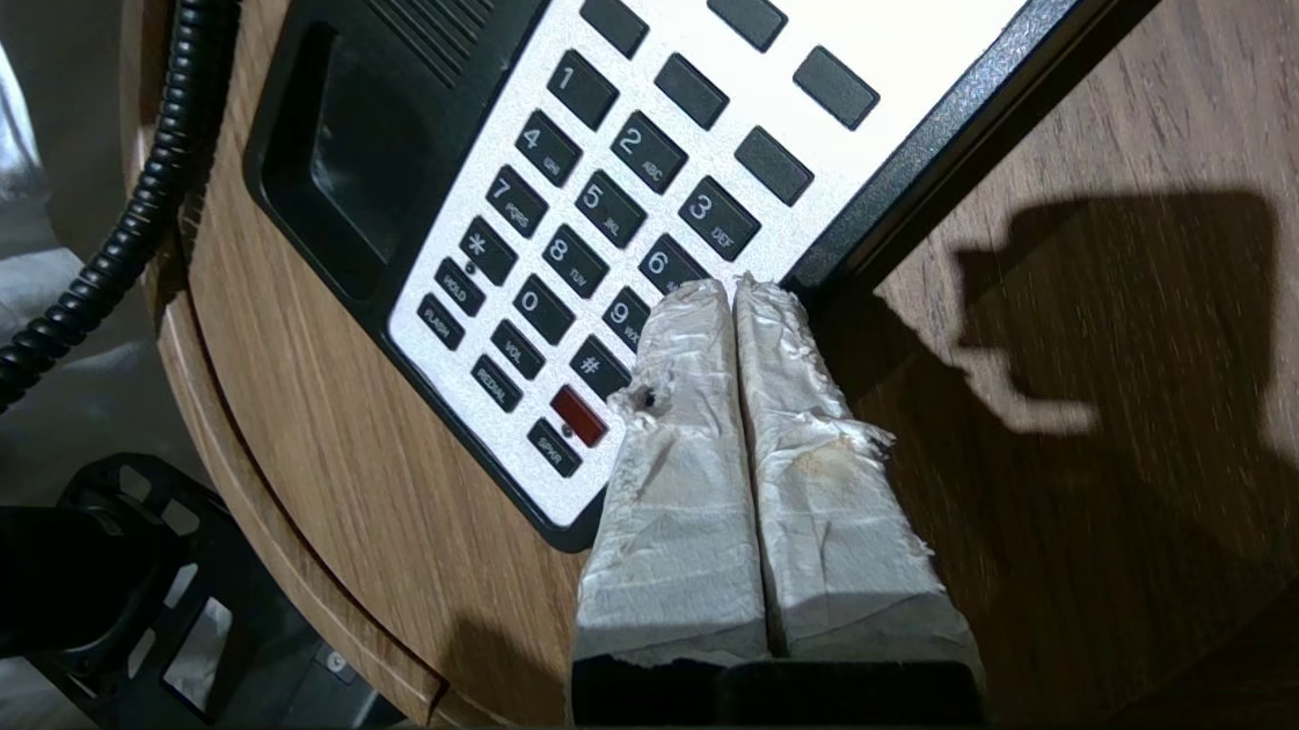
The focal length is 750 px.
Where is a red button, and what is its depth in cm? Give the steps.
Location: (571, 408)
Edges: (557, 393), (599, 440)
Apparent span = sqrt((599 - 557)^2 + (440 - 393)^2) = 63 px
Actual span ≈ 1.5 cm
Depth = focal length * actual span / apparent span = 750 * 1.5 / 63 = 17.9 cm
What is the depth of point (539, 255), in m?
0.171
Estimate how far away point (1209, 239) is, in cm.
14.7
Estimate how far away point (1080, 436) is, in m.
0.164
